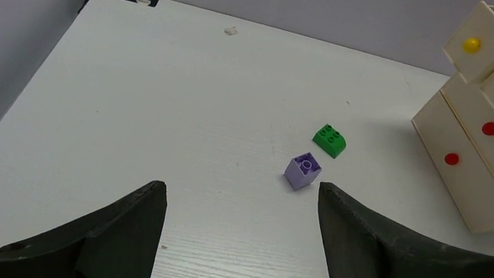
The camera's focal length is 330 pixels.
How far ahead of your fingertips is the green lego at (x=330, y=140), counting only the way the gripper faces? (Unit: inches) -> approx. 10.2 inches
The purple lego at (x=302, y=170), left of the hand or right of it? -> right
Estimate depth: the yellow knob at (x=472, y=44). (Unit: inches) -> approx. 16.4 inches
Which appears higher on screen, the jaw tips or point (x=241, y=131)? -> point (x=241, y=131)
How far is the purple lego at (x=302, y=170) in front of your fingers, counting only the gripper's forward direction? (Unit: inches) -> approx. 7.3 inches
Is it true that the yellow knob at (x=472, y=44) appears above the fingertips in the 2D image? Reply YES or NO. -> YES
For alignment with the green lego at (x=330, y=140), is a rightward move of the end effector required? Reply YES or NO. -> YES
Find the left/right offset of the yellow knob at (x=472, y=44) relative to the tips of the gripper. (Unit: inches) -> right by 11.2 inches
